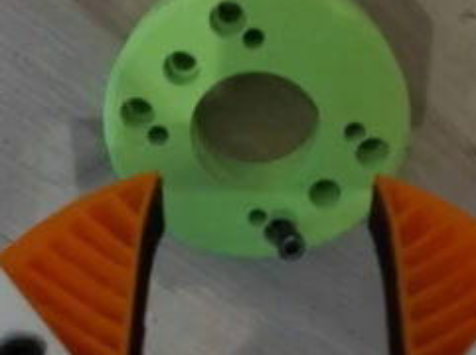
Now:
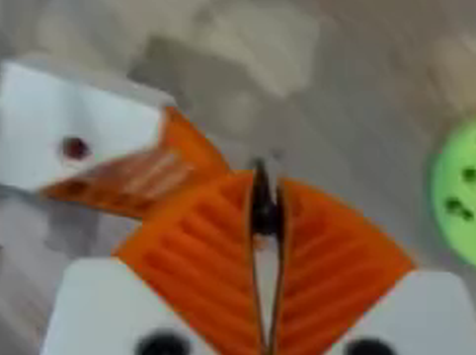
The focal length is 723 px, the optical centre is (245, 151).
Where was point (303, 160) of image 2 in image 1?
out of view
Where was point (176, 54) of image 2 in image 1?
out of view
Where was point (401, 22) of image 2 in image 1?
out of view
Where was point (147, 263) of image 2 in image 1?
on the gripper
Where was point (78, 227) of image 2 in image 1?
out of view
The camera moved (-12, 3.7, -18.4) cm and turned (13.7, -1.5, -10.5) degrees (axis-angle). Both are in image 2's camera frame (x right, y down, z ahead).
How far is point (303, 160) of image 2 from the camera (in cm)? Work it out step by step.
Same point in image 1: out of view, so can't triangulate
Estimated depth ≈ 41.7 cm
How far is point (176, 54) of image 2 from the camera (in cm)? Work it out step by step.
Same point in image 1: out of view, so can't triangulate
Estimated depth ≈ 41.0 cm
